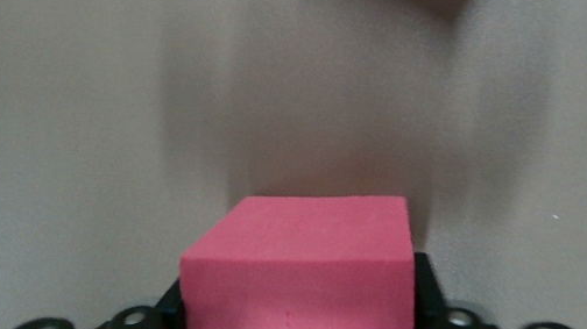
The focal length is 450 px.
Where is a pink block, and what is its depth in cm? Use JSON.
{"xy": [298, 284], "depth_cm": 11.7}
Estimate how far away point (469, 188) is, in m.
0.167
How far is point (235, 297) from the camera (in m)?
0.119
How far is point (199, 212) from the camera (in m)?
0.182
